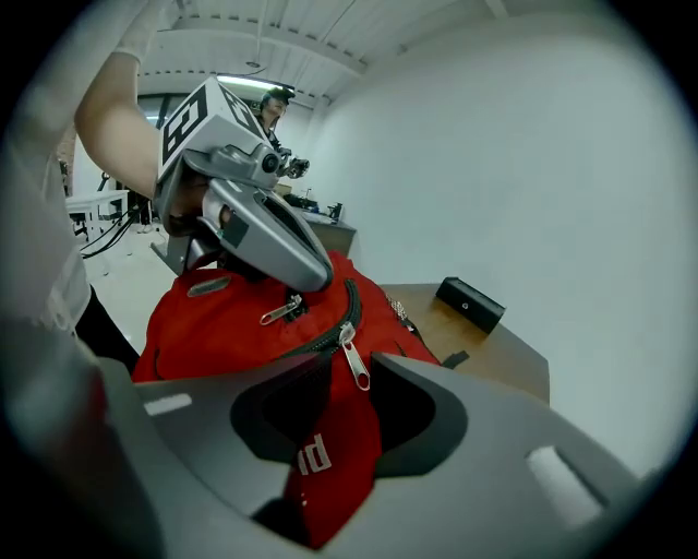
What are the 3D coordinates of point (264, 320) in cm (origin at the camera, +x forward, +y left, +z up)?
(13.7, 7.8, -4.1)

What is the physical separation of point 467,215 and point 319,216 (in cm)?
124.0

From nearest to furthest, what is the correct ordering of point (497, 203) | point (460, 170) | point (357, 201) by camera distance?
1. point (497, 203)
2. point (460, 170)
3. point (357, 201)

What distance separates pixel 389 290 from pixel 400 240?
0.61m

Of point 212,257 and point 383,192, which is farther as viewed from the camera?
point 383,192

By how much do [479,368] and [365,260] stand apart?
110.7 cm

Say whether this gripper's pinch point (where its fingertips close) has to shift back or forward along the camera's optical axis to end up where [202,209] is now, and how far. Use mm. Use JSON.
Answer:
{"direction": "back", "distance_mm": 23}

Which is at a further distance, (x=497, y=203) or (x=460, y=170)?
(x=460, y=170)

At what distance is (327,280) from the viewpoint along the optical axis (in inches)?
4.20

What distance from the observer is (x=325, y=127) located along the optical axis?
7.334 feet

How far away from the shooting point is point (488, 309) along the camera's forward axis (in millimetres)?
439

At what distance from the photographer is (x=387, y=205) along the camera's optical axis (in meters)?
1.13

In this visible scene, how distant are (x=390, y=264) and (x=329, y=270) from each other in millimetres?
1031

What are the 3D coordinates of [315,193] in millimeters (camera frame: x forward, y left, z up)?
(2307, 519, 1222)

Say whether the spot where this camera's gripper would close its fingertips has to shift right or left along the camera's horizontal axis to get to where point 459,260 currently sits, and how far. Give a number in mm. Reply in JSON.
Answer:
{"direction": "right", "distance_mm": 538}

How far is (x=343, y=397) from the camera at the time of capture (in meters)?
0.10

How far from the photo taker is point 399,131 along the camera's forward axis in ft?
3.28

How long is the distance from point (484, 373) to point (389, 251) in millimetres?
926

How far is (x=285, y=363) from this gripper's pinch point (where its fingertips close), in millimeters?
37

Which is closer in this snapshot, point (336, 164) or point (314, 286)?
point (314, 286)

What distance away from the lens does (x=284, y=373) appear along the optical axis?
0.07 m

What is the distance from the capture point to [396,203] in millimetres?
1061

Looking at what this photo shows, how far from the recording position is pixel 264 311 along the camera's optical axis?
146mm

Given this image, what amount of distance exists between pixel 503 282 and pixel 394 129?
132.3cm

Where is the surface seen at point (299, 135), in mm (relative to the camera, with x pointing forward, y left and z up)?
(2801, 1077, 2946)

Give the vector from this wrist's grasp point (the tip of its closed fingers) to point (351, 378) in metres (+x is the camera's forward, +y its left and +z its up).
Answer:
(0.001, -0.008, -0.022)

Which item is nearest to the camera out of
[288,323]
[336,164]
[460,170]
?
[288,323]
